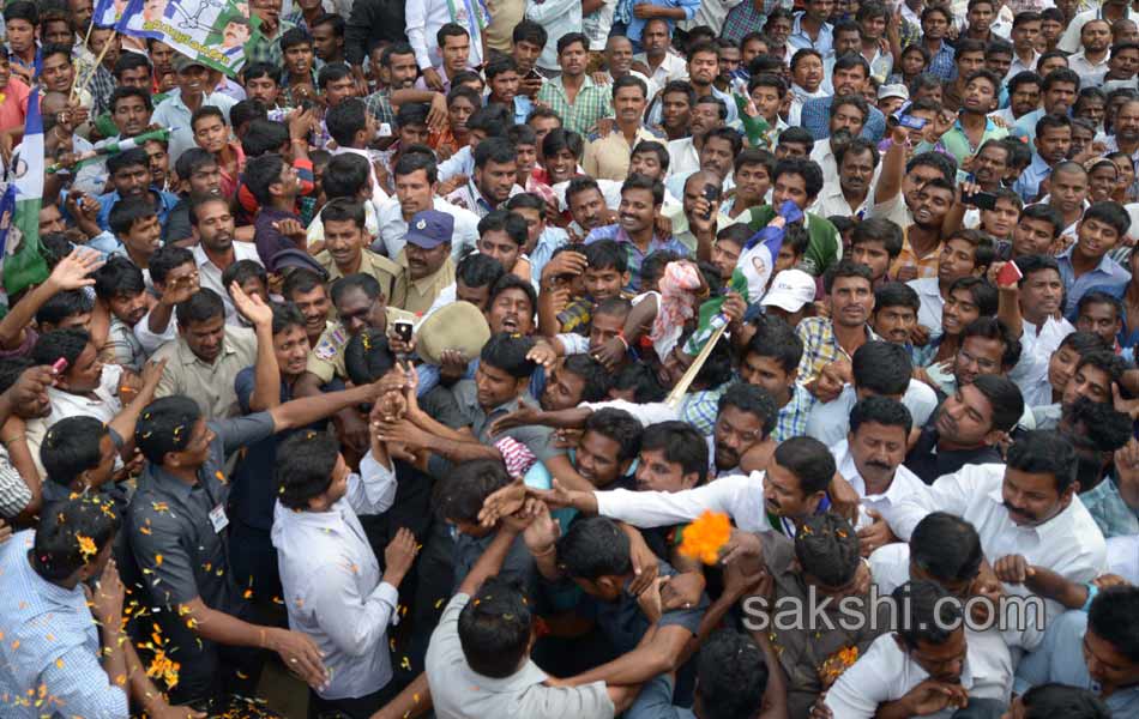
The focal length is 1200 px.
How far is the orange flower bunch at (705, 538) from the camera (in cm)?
428.9
